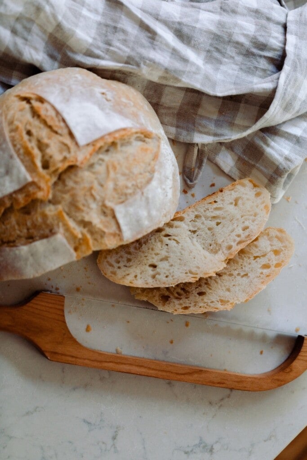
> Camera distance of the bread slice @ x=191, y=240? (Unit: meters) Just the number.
0.561
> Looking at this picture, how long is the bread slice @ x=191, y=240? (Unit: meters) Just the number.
0.160
